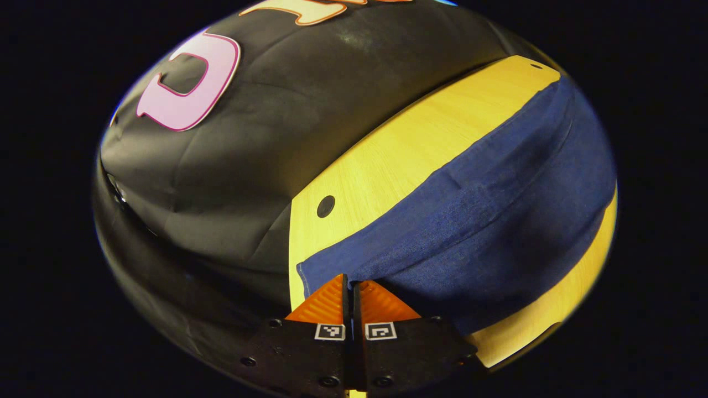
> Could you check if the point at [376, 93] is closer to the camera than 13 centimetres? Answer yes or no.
No.
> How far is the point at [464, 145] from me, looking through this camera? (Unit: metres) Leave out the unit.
0.185
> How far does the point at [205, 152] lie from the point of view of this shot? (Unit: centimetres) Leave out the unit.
27.8
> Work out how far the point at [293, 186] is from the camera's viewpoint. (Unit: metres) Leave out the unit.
0.443
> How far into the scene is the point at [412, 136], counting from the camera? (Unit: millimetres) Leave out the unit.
265
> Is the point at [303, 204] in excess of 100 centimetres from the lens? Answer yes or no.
No.
